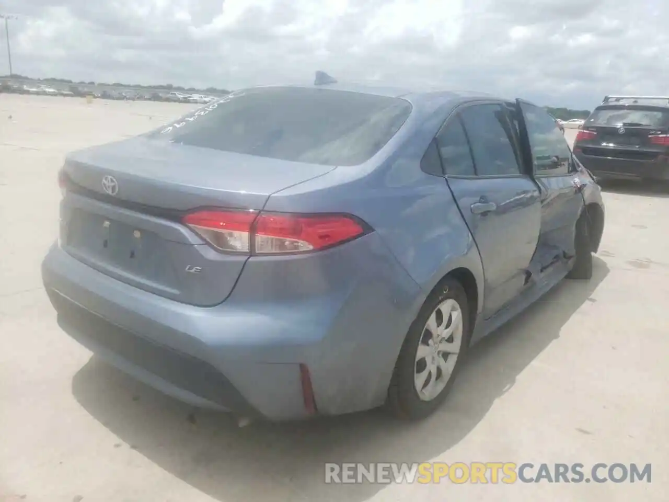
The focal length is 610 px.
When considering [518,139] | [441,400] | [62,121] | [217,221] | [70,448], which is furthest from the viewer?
[62,121]

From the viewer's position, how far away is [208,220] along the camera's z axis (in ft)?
7.23

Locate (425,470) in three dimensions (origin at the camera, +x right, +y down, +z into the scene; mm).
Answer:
(391, 941, 2604)

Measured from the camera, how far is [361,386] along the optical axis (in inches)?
96.8

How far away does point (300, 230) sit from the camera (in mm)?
2188

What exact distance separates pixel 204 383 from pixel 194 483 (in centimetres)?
46

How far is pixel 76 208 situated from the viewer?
8.93ft

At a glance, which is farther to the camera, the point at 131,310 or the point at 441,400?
the point at 441,400

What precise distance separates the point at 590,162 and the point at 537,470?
8.49m

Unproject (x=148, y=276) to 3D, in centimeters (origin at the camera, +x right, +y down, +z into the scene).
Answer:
(-73, 10, 238)

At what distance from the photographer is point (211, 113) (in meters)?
3.31

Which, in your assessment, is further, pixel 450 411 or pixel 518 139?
pixel 518 139

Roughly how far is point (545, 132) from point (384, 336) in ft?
8.76

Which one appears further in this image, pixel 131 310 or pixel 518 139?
pixel 518 139

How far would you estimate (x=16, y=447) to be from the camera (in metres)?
2.58

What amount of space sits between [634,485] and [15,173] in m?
8.75

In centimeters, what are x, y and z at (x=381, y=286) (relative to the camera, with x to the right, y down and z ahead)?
(18, 14, 240)

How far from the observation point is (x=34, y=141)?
44.0 ft

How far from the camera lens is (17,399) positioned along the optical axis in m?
2.91

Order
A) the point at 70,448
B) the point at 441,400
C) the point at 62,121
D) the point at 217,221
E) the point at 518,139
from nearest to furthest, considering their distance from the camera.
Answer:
the point at 217,221 < the point at 70,448 < the point at 441,400 < the point at 518,139 < the point at 62,121

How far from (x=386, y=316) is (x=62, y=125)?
19086 millimetres

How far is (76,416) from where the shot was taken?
111 inches

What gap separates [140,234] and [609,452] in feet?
7.52
